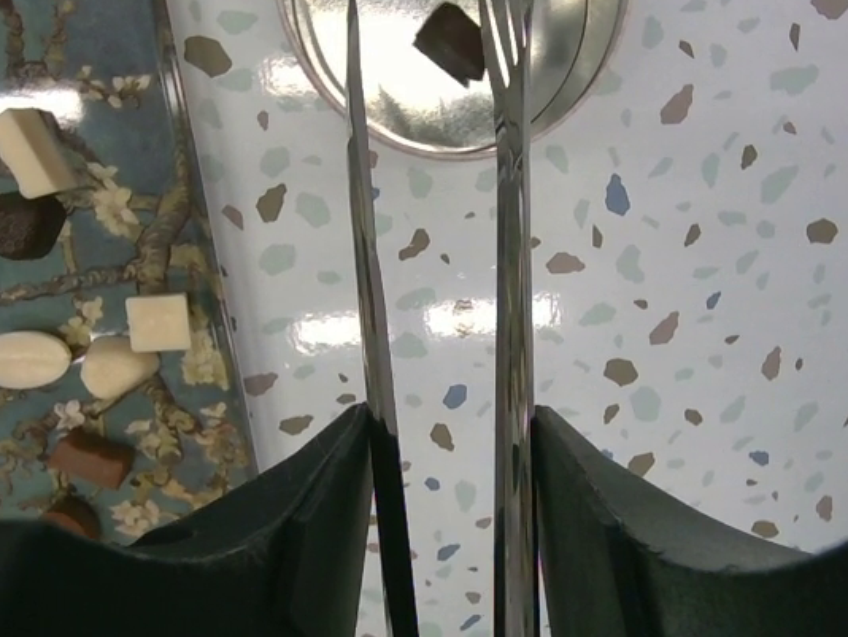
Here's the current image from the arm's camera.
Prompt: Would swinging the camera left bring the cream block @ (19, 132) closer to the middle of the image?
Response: Yes

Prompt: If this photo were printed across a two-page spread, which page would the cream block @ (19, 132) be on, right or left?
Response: Left

